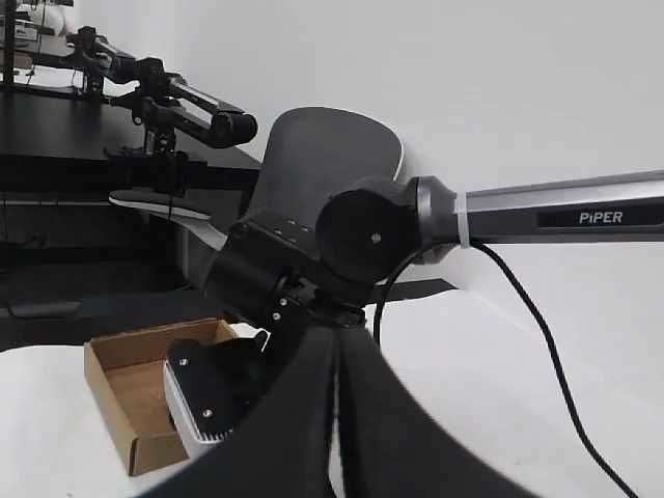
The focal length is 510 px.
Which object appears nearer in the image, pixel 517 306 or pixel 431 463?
pixel 431 463

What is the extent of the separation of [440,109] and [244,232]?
761 mm

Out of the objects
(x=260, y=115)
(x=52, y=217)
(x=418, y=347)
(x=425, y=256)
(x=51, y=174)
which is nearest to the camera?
(x=425, y=256)

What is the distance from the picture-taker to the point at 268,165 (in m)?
1.333

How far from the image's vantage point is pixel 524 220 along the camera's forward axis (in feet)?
1.042

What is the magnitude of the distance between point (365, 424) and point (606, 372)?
2.779 ft

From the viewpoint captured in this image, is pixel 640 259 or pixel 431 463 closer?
pixel 431 463

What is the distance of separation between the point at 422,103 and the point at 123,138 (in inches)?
36.81

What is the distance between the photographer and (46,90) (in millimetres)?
1870

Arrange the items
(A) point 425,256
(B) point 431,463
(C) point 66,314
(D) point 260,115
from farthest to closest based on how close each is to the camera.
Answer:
(C) point 66,314
(D) point 260,115
(A) point 425,256
(B) point 431,463

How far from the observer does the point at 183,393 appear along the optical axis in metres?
0.291

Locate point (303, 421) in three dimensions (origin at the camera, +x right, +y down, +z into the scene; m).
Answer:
(-0.004, 0.029, 0.076)

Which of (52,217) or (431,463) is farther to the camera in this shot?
(52,217)

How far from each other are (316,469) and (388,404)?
2.1 cm

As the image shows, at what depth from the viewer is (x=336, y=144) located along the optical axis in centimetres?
118.7

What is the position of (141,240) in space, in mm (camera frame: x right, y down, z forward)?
(-857, 60, 2306)

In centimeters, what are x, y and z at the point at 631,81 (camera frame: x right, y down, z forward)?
(43.4, -21.1, 75.2)

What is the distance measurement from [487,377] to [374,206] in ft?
1.524

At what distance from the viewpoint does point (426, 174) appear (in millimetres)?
1055

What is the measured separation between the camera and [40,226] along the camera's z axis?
222.7 cm

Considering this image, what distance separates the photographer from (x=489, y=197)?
0.331 m

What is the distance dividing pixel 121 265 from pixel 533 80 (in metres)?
1.843

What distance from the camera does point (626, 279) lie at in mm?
770
